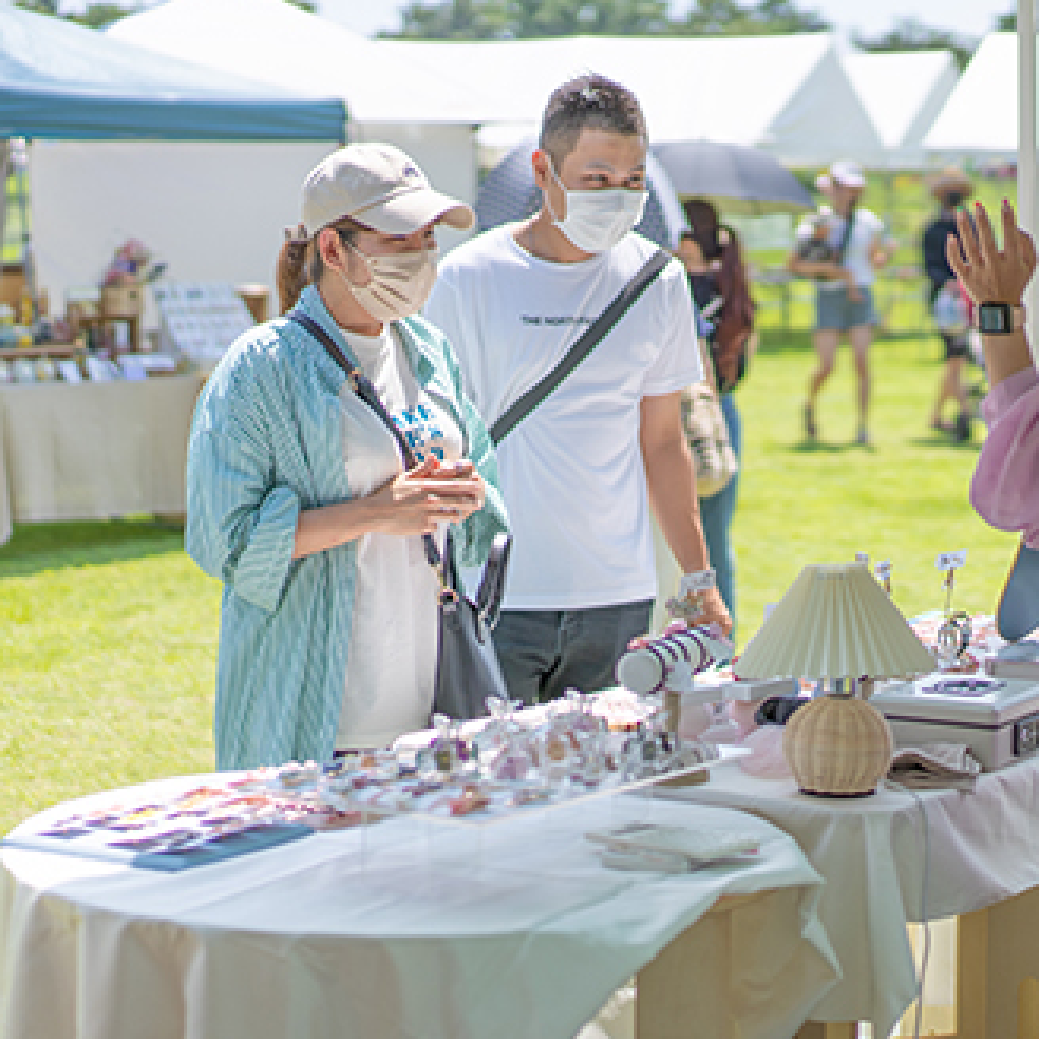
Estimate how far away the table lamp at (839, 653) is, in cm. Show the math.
Endpoints: (774, 607), (889, 768)
Physical size ≈ 24.7 cm
Apparent size = √((889 - 774)² + (768 - 607)²) = 198 px
Focal length ≈ 1850 px
Distance = focal length × physical size / apparent size = 1850 × 24.7 / 198 = 230.8 cm
